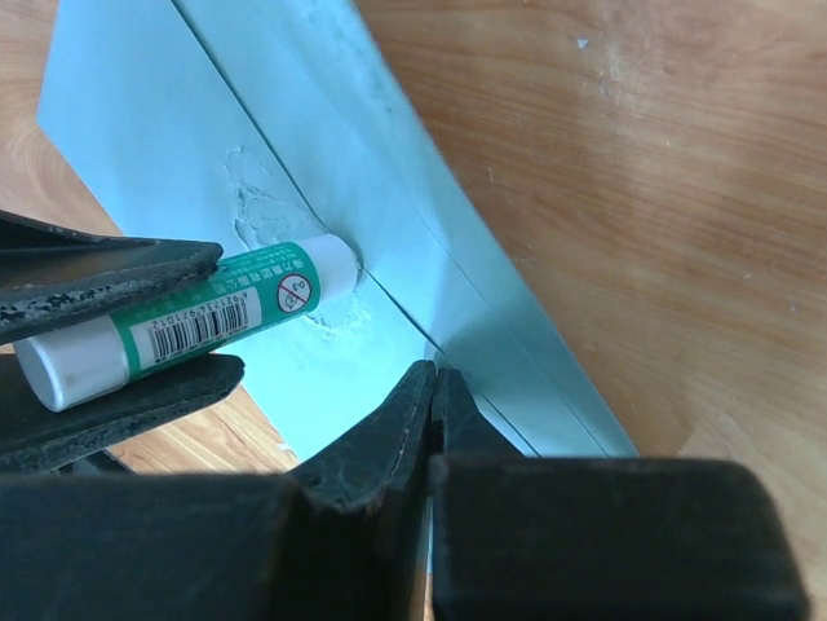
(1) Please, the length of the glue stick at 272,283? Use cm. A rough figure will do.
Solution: 7 centimeters
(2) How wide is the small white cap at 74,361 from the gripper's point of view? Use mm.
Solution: 19 millimeters
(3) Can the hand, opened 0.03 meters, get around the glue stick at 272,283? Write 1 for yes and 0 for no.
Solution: 1
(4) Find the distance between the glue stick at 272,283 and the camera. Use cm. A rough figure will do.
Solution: 13 centimeters
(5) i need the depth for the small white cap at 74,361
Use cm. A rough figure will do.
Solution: 10 centimeters
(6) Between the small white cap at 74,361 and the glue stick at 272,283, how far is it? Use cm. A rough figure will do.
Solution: 4 centimeters
